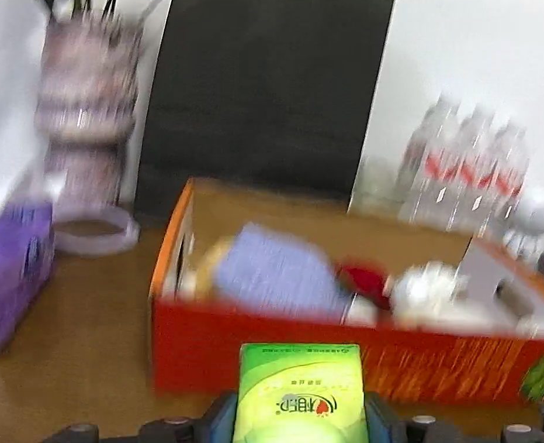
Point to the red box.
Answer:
(370, 360)

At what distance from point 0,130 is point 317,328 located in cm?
60.3

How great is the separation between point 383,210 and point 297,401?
0.50 metres

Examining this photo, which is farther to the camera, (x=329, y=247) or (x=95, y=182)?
(x=95, y=182)

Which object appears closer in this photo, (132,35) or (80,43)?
(80,43)

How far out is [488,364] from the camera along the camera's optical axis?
258 mm

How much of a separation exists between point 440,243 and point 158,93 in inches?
14.37

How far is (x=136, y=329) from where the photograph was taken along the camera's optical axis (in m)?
0.31

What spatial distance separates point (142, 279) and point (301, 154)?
0.24 m

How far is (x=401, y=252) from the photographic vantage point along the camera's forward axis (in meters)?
0.48

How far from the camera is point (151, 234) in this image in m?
0.49

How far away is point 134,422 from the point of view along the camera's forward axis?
0.22m

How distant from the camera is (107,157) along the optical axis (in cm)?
52.2

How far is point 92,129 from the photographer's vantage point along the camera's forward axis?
479 millimetres

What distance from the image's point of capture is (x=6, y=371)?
23.6cm

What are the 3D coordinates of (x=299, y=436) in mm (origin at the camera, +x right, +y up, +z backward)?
(8, -67, -124)

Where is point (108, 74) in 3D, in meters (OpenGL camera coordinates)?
(-0.190, 0.177, -0.468)

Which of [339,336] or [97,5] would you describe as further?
[97,5]
